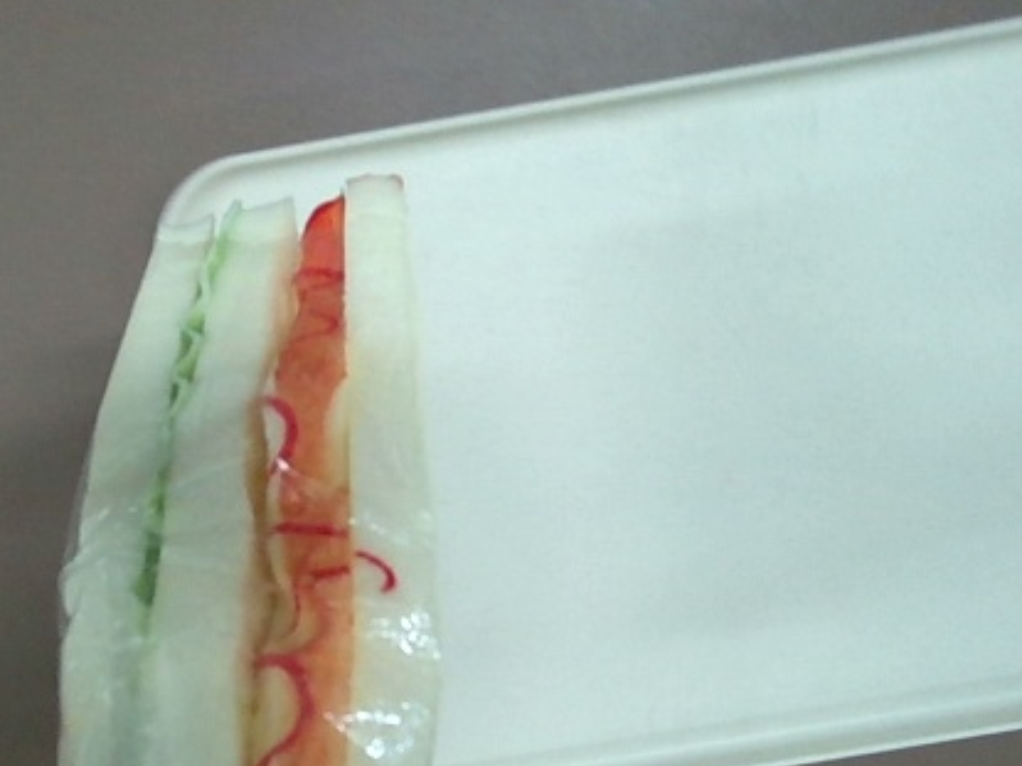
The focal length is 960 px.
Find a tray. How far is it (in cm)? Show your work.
Position in the image: (794, 341)
Edges: (660, 83), (780, 765)
Span in pixels = √((780 − 660)² + (765 − 83)²) = 692 px
Physical span ≈ 27.3 cm
Distance from the camera = focal length × physical span ÷ span in pixels = 960 × 27.3 ÷ 692 = 37.9 cm
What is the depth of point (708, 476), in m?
0.363
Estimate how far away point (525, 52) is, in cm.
32.3
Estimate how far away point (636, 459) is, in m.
0.361
